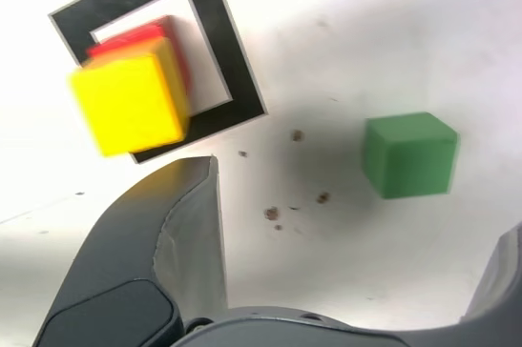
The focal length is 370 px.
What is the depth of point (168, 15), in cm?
21.6
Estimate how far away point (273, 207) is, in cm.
28.5
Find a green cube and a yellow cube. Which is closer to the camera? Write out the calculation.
Green cube: at (410, 149), depth ≈ 21.1 cm
Yellow cube: at (128, 90), depth ≈ 15.5 cm
Depths: 15.5 < 21.1
Closer to the camera: yellow cube
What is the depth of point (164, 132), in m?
0.164
